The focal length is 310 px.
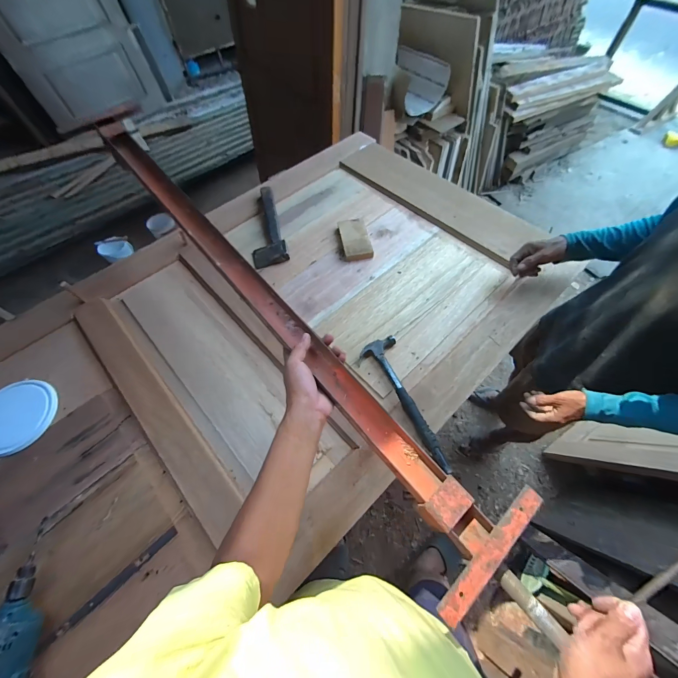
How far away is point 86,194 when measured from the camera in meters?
2.159

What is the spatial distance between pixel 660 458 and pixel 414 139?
73.98 inches

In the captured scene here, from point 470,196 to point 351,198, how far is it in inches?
15.92

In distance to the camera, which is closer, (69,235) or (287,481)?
(287,481)

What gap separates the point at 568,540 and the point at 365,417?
1.175m

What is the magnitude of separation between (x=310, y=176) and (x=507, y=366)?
1.349 meters

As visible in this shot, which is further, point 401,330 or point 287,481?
point 401,330

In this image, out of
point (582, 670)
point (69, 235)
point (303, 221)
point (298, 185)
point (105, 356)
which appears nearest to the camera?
point (582, 670)

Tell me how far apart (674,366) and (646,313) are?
0.356 feet

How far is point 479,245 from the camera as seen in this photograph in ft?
3.153

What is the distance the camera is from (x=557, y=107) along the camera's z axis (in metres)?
2.063

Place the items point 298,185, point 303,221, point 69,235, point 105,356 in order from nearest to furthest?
point 105,356
point 303,221
point 298,185
point 69,235

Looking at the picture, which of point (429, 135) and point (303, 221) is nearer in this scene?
point (303, 221)

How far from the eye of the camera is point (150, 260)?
947mm

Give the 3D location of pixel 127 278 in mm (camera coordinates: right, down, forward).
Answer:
(-628, -179, 909)

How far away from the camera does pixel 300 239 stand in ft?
3.212

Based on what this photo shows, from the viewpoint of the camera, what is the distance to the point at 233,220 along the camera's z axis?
1.031 meters

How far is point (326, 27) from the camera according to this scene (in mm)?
1078

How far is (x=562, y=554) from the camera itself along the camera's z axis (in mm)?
1028

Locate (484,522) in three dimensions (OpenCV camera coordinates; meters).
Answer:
(0.196, 0.247, 0.413)

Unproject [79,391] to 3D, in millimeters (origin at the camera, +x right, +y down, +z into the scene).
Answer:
(-642, 129, 756)

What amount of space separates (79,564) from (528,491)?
81.0 centimetres

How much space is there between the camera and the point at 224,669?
206mm
